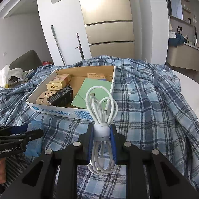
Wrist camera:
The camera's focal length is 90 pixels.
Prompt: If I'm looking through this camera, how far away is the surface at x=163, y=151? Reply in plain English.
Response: Depth: 4.5 inches.

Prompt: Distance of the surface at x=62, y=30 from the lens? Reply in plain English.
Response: 47.7 inches from the camera.

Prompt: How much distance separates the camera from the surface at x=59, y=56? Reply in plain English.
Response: Depth: 62.4 inches.

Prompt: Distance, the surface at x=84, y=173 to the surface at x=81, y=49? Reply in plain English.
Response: ~53.8 inches

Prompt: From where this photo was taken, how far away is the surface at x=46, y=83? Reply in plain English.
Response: About 11.9 inches.

